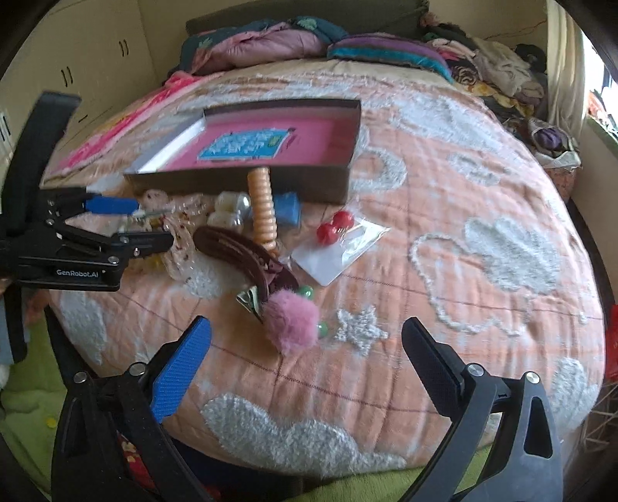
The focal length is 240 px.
<question>How long would a straight line from the spot at (383, 99) to the bed at (443, 231) be? Round it.</question>
<answer>40cm</answer>
<question>need distance the spot at (359, 389) to the pink pom-pom at (295, 322)
Round it.</question>
<answer>6cm</answer>
<question>between the pink pom-pom at (295, 322) and the spot at (383, 99) which is further from camera</question>
<answer>The spot at (383, 99)</answer>
<question>I need to know: is the bed at (443, 231) over 11cm from the camera?</question>
<answer>Yes</answer>
<question>How much is the distance from the spot at (157, 315) to the spot at (398, 83)? Round it.</question>
<answer>77cm</answer>
<question>Guess how far the spot at (157, 315) is from the lens. Round it.</question>
<answer>16cm</answer>
<question>How far from the spot at (293, 334) is the spot at (323, 117)? Round it.</question>
<answer>35cm</answer>
